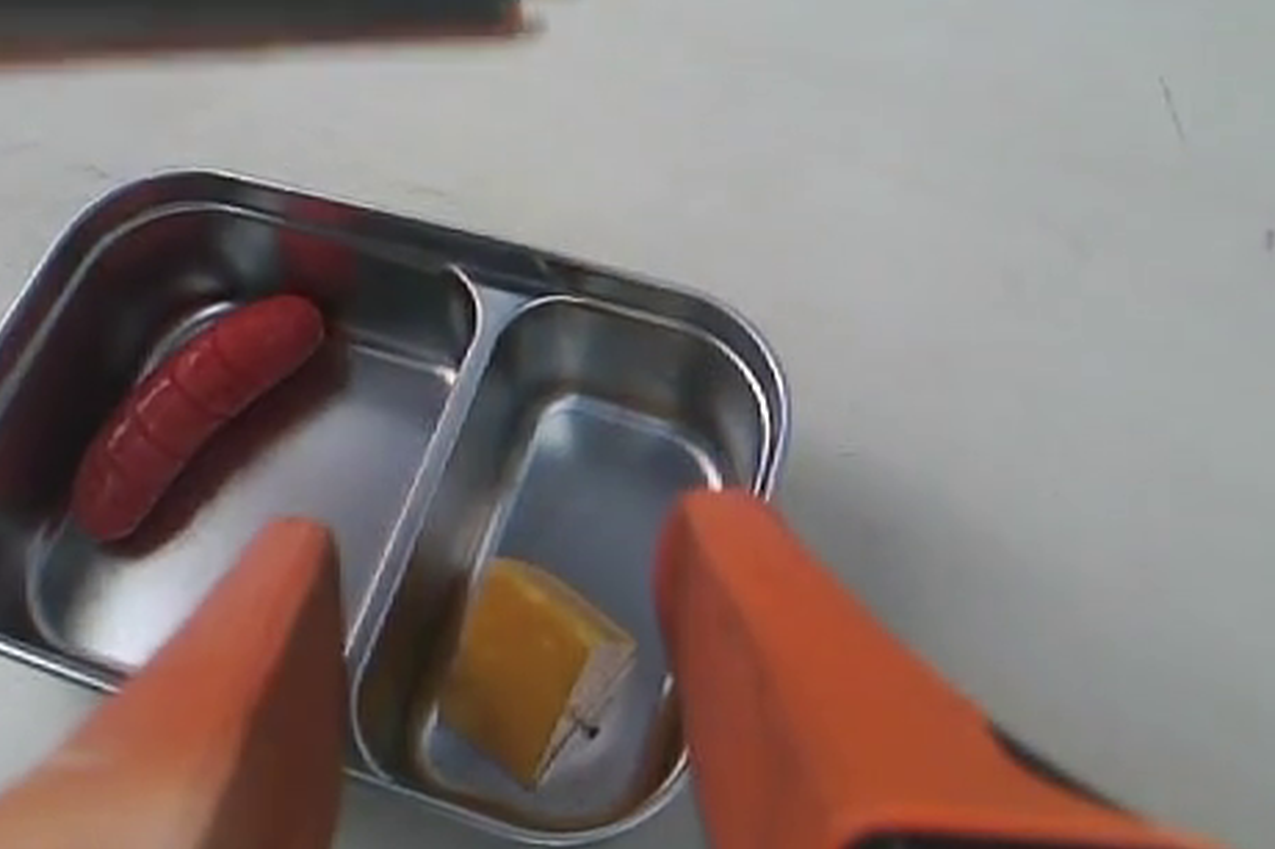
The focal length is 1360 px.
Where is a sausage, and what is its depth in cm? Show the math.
Position in the image: (264, 341)
Edges: (75, 516), (298, 297)
Size in the image = sqrt((298 - 75)^2 + (516 - 297)^2) = 313 px
Physical size ≈ 9.4 cm
Depth = focal length * physical size / size in the image = 1360 * 9.4 / 313 = 40.8 cm
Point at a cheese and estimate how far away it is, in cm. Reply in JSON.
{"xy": [540, 662], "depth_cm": 34.9}
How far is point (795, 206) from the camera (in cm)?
48.9
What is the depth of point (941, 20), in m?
0.537
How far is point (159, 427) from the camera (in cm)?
41.6
